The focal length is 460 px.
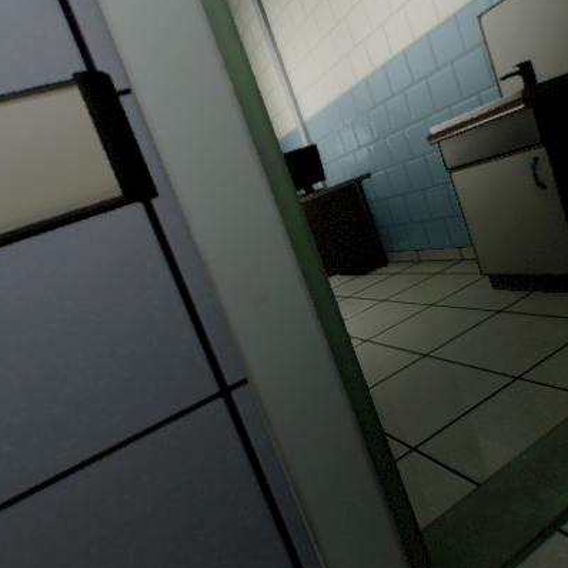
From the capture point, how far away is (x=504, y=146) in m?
2.14

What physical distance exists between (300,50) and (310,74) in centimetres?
25

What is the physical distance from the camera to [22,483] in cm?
64

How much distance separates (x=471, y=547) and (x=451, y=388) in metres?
0.79

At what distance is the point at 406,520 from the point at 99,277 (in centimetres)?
71

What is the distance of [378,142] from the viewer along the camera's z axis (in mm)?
3830

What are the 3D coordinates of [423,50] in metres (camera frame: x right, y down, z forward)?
(0.95, -1.59, 3.05)

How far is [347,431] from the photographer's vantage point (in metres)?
0.80

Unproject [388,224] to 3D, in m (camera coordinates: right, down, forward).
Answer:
(0.97, -0.55, 4.18)

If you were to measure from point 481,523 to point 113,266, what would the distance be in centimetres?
102

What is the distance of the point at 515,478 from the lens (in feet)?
3.89

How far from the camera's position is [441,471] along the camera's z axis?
1356mm

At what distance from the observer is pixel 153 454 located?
0.71 m

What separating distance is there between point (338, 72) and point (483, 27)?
1.53 m

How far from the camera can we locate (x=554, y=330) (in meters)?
1.92

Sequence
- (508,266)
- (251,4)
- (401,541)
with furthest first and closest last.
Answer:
(251,4) → (508,266) → (401,541)

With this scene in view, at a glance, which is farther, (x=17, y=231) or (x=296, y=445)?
(x=296, y=445)

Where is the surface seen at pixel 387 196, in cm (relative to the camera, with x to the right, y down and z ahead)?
(92, -79, 403)

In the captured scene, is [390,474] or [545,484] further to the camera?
[545,484]

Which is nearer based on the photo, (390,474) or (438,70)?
(390,474)

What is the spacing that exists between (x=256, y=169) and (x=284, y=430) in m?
0.43

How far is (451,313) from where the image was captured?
8.30 feet

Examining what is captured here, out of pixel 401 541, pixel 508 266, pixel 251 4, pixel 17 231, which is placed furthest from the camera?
pixel 251 4
